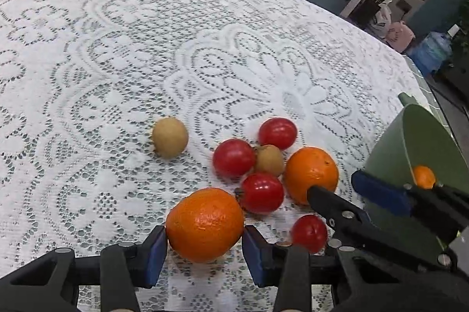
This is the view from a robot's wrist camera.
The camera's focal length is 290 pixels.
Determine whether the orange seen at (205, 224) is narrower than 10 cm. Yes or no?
Yes
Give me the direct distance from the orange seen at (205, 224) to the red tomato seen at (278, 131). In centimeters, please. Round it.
12 cm
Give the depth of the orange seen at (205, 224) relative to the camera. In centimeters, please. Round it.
13 cm
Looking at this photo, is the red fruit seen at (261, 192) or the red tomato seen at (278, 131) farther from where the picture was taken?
The red tomato
